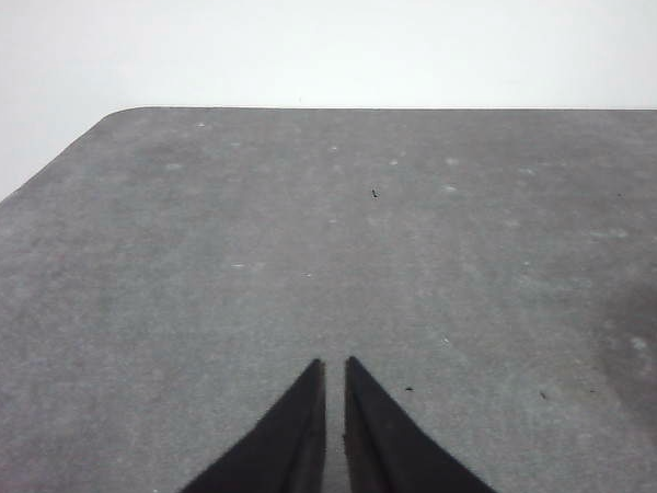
Question: Which has the larger depth value, the surface at (84, 101) or the surface at (629, 237)?
Answer: surface at (84, 101)

Question: Does the surface at (67, 106) sit beyond the 330 millimetres mark from the camera? (Y/N)
Answer: Y

Question: Work out how far the surface at (584, 468) is from the camera's viewpoint. [millimetres] Digits only.
Answer: 230

Question: Which has the larger depth value, the surface at (603, 163) or the surface at (226, 82)?
Answer: surface at (226, 82)

Question: Say how far the surface at (67, 106) is from the surface at (226, 82). [millimetres] Digits only.
Answer: 225

